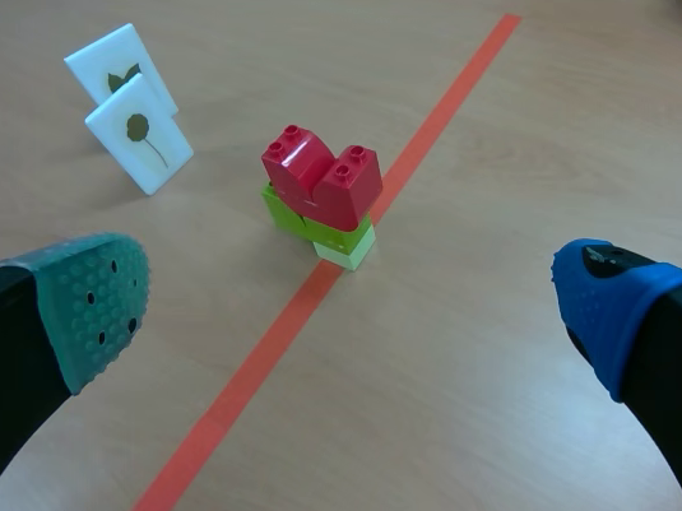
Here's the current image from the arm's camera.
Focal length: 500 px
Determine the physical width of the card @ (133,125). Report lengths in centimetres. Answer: 5.7 centimetres
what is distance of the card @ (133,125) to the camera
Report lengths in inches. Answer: 15.3 inches
